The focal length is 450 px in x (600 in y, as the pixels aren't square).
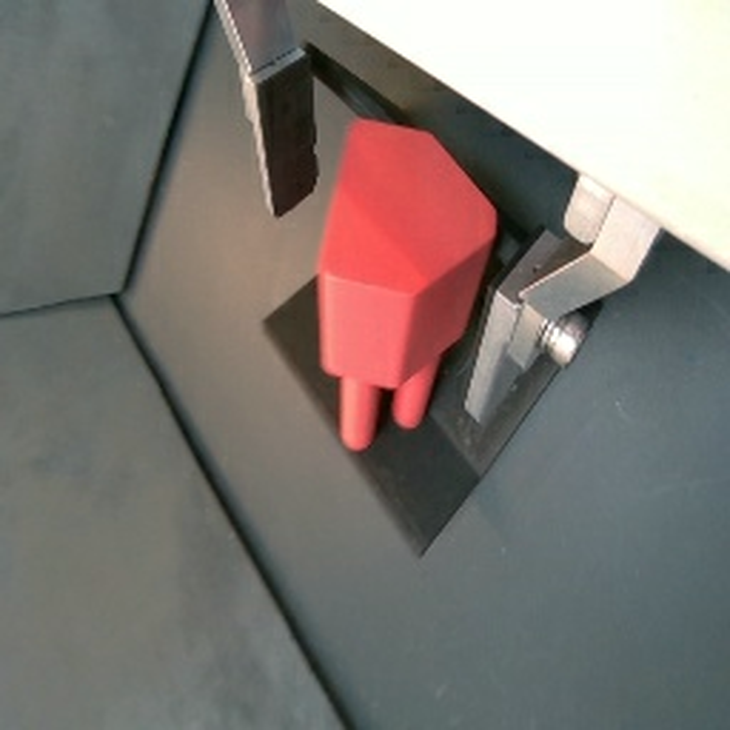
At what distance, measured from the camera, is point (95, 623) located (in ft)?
0.938

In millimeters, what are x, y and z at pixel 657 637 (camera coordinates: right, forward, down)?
(123, 180, 84)

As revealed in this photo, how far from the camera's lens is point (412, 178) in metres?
0.139

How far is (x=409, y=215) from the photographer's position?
13.2 cm

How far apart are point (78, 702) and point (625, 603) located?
307 mm

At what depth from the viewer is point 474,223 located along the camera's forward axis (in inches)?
5.20

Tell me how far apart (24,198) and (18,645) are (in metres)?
0.236

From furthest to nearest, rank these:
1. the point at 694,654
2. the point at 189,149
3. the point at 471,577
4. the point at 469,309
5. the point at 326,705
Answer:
the point at 189,149 > the point at 326,705 > the point at 471,577 > the point at 694,654 > the point at 469,309

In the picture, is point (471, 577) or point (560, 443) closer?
point (560, 443)

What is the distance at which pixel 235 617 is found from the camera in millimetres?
285

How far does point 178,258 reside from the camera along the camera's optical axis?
1.084ft

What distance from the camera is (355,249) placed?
12.6cm

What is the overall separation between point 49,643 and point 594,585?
12.57 inches

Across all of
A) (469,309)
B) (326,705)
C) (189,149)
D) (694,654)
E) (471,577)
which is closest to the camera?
(469,309)

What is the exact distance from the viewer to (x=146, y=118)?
0.310 metres

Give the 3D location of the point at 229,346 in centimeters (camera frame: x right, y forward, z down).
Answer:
(-8.8, 30.7, -1.0)

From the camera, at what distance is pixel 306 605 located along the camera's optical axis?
0.286m

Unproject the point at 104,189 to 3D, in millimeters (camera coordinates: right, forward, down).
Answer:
(-189, 329, -98)

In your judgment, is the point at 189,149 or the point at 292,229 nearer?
the point at 292,229

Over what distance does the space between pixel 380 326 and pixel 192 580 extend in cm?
22.9

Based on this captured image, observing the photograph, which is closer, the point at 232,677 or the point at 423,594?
the point at 423,594

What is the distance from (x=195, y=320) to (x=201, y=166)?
0.082 metres

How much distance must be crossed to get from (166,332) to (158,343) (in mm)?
14
